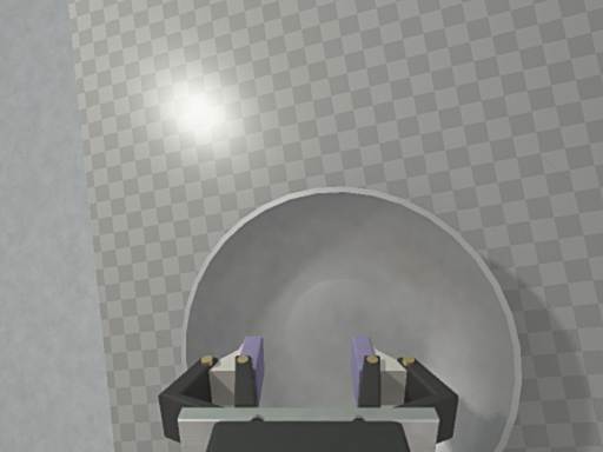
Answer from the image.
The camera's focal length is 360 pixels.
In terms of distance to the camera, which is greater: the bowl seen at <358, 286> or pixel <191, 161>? pixel <191, 161>
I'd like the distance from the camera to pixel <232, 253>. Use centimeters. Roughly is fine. 22 cm
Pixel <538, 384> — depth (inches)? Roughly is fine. 8 in
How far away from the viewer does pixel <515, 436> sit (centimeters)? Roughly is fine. 21 cm
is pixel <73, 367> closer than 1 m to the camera no
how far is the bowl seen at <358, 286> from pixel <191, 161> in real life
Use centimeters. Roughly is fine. 15 cm
